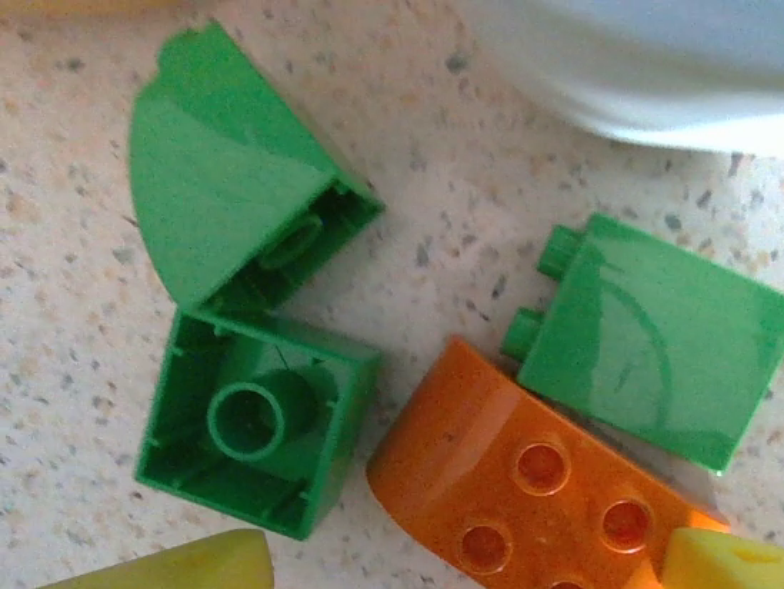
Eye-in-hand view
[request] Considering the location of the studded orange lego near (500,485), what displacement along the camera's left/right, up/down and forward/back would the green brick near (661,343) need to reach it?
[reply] left: 1.0 inches, down: 0.9 inches, forward: 0.0 inches
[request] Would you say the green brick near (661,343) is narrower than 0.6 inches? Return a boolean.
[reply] false
